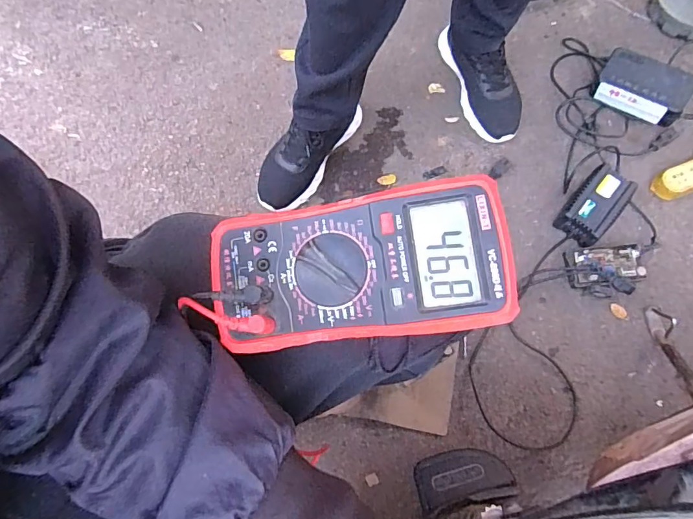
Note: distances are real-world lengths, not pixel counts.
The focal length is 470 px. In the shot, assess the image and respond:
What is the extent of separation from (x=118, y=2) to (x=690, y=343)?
1323 millimetres

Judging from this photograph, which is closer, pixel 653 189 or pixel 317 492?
pixel 317 492

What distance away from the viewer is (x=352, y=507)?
278 mm

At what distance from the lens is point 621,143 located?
0.910 m

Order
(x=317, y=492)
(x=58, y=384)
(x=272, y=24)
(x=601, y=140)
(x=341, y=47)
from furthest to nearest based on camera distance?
(x=272, y=24) > (x=601, y=140) > (x=341, y=47) > (x=317, y=492) > (x=58, y=384)

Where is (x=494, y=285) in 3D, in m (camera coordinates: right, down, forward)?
(0.086, 0.015, 0.272)

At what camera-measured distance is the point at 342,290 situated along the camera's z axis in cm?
28.5

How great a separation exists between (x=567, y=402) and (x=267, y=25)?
0.953m

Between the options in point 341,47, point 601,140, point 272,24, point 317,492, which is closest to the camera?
point 317,492

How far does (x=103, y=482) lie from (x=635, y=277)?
2.796 feet

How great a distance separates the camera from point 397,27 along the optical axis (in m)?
1.012

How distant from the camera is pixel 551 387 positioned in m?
0.802

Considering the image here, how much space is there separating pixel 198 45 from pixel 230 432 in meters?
0.960

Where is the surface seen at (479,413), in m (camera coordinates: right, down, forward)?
(0.223, 0.259, 0.786)

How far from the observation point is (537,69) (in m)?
0.977

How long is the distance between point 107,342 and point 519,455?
0.704 metres

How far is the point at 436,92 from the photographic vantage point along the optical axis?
973mm

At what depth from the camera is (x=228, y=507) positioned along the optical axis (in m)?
0.247

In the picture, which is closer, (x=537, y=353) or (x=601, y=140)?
(x=537, y=353)

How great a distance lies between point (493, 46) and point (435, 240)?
2.380 ft

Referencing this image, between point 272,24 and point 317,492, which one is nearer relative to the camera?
point 317,492

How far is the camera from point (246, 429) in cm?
26.2

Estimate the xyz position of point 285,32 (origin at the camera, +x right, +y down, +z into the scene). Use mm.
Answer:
(-132, -488, 1007)
